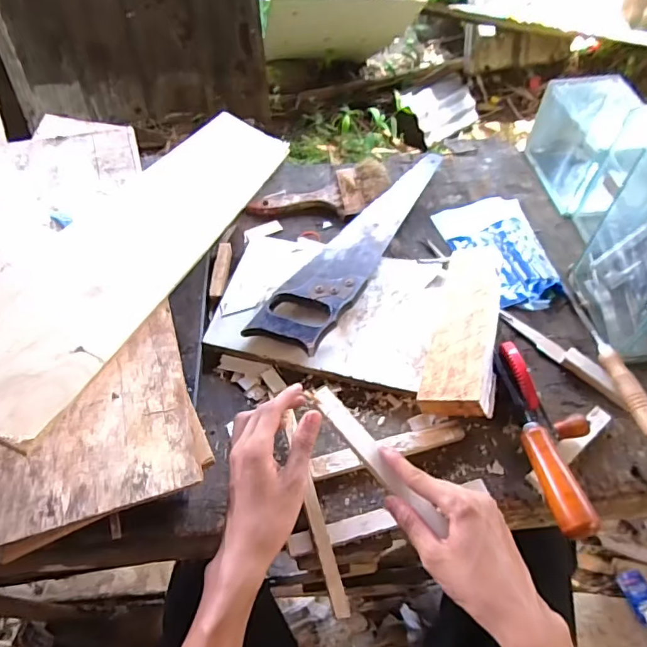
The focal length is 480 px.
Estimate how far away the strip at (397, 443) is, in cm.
50.9
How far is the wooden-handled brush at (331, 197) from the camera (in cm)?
73.3
